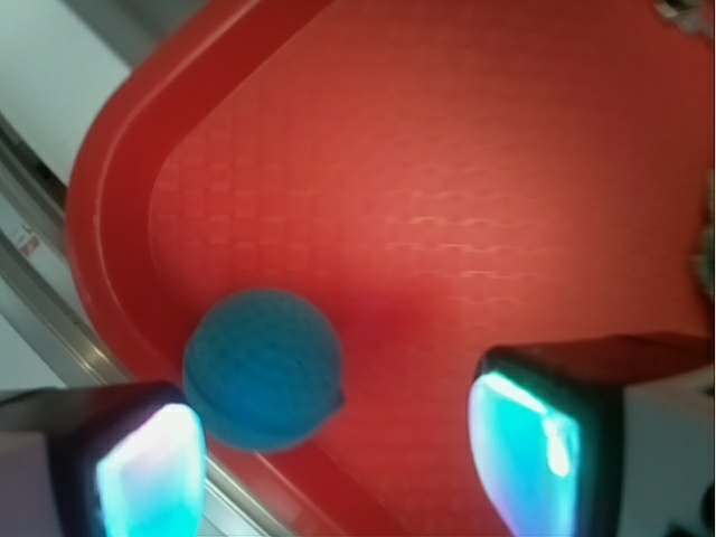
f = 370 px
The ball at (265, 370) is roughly 0.036 metres across.
